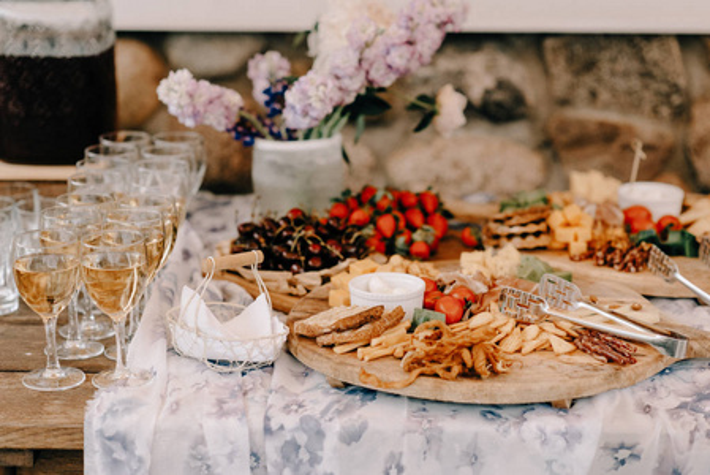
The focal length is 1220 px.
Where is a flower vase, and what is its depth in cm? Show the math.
Position in the image: (296, 174)
Opposite edges: (253, 184), (343, 163)
Size in pixels = √((343 − 253)² + (184 − 163)²) = 92 px
Physical size ≈ 14.3 cm
Distance from the camera = focal length × physical size / size in pixels = 1220 × 14.3 / 92 = 189.6 cm
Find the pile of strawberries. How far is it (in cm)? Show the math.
Position in the image: (396, 219)
Opposite edges: (332, 205), (445, 231)
Size in pixels = √((445 − 332)² + (231 − 205)²) = 116 px
Physical size ≈ 17.5 cm
Distance from the camera = focal length × physical size / size in pixels = 1220 × 17.5 / 116 = 184.1 cm
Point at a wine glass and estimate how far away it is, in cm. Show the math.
Position in the image: (48, 295)
Opposite edges: (43, 230), (54, 390)
Size in pixels = √((54 − 43)² + (390 − 230)²) = 160 px
Physical size ≈ 17.9 cm
Distance from the camera = focal length × physical size / size in pixels = 1220 × 17.9 / 160 = 136.5 cm
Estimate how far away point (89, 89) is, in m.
1.865
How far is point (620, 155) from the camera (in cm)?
223.8
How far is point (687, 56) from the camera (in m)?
2.166
